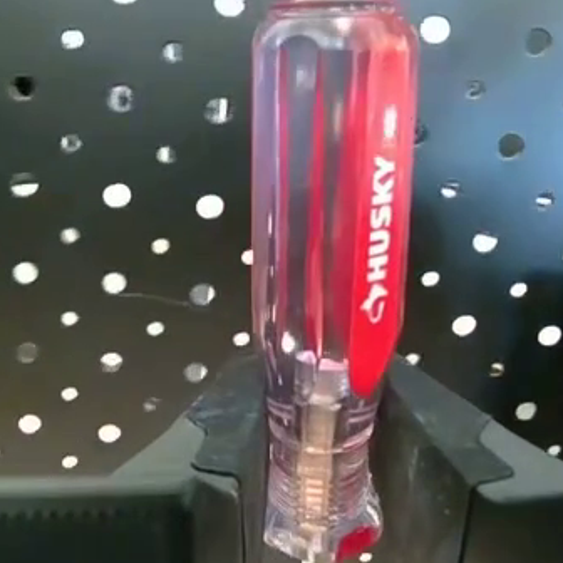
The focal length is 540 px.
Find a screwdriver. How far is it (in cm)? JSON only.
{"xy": [325, 222], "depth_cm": 7.1}
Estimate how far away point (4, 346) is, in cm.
16.4
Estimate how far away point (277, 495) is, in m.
0.09
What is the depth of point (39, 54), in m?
0.14
